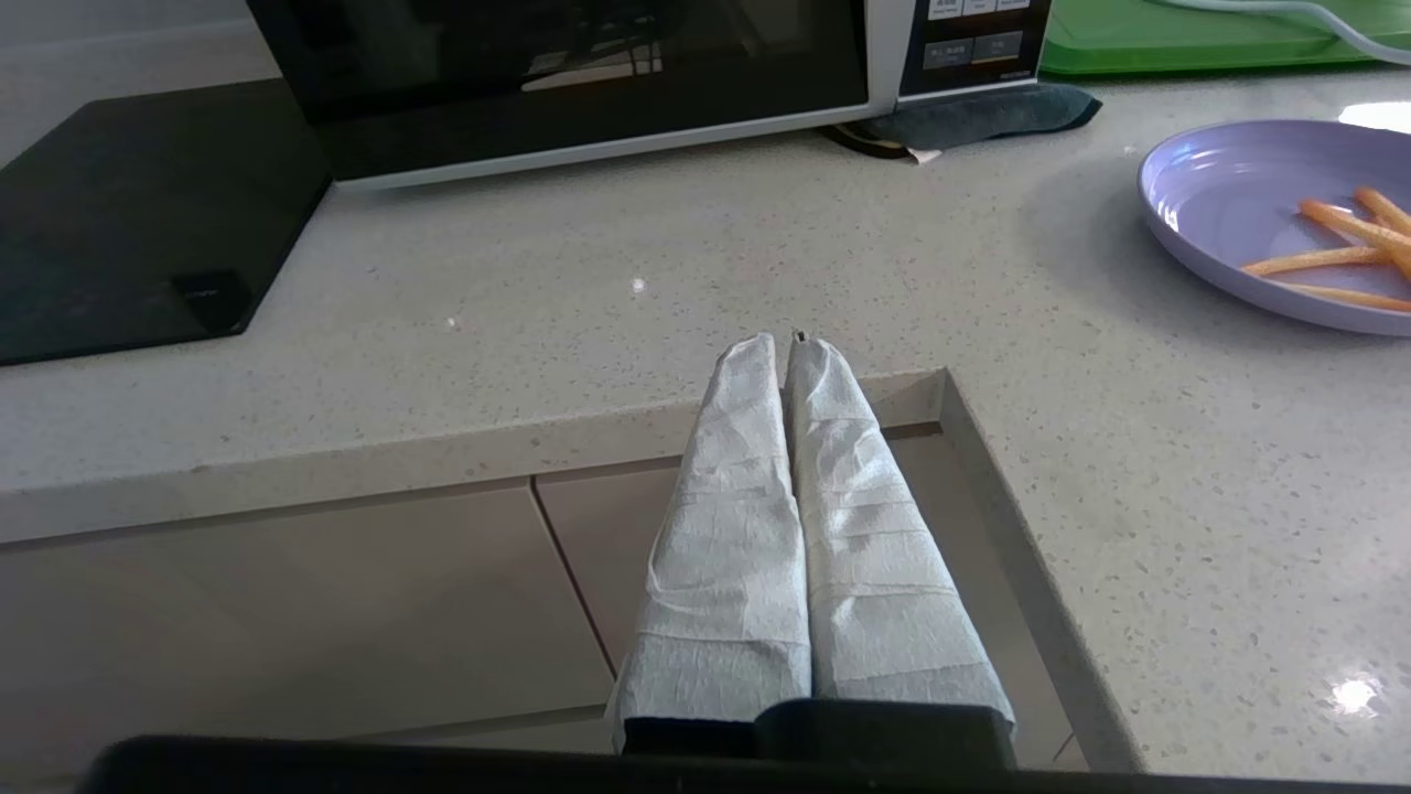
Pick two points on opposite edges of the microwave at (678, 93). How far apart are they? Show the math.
Actual size ~ 42.8 cm
Opposite edges: (292, 93), (959, 93)
Size in the image = 959 - 292 = 667 px
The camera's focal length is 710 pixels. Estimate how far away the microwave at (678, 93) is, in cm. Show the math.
Depth = focal length * actual size / size in the image = 710 * 42.8 / 667 = 45.6 cm
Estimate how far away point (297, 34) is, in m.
0.411
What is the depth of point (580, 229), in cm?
45.1
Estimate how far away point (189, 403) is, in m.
0.380
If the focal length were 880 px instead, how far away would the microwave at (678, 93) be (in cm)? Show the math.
Depth = focal length * actual size / size in the image = 880 * 42.8 / 667 = 56.5 cm
